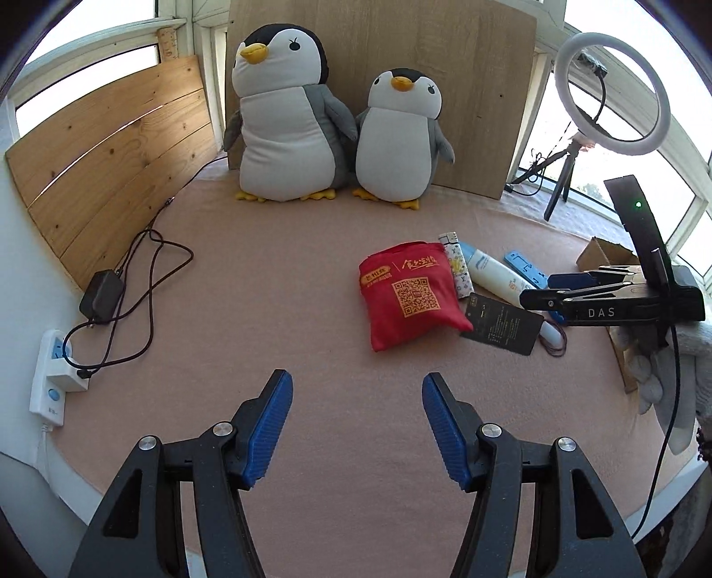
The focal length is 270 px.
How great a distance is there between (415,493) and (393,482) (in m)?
0.022

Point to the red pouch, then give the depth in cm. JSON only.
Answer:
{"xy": [411, 293], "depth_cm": 24.5}

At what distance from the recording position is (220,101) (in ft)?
1.442

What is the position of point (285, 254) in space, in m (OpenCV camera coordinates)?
(-0.089, -0.060, 0.326)

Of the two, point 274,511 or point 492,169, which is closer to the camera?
point 274,511

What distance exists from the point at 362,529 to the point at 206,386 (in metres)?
0.188

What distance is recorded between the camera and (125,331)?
0.243 meters

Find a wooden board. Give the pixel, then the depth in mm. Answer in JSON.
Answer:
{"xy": [481, 88], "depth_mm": 322}

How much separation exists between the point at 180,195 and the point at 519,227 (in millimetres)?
622

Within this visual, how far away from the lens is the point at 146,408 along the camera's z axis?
0.199 m

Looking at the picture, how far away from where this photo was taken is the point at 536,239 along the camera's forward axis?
0.395 metres

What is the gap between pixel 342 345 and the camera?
0.261 meters

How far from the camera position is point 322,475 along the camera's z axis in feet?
0.618

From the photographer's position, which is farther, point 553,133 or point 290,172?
point 553,133

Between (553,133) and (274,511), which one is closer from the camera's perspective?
(274,511)

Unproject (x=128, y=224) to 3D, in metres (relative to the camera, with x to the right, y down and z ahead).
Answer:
(-0.365, -0.126, 0.308)

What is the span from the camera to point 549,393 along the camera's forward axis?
0.773ft

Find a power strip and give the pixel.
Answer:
(52, 378)

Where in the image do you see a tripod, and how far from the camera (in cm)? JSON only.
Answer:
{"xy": [567, 167], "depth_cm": 38.6}

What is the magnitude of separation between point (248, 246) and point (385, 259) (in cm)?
18.1

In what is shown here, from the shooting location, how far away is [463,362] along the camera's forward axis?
10.10 inches
